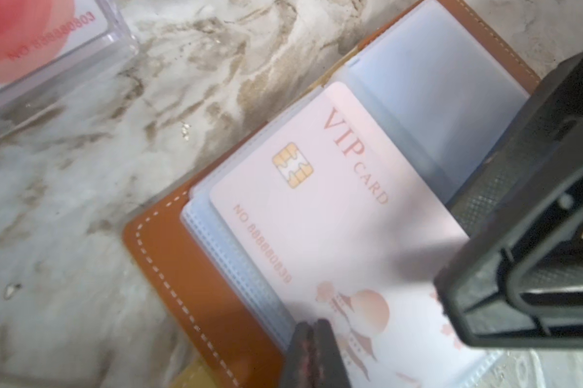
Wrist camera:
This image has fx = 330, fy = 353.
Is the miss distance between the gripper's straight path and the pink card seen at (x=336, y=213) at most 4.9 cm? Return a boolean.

true

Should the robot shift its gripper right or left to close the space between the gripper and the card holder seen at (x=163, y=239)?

left

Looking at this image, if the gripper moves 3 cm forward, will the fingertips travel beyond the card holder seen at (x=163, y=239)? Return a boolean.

true

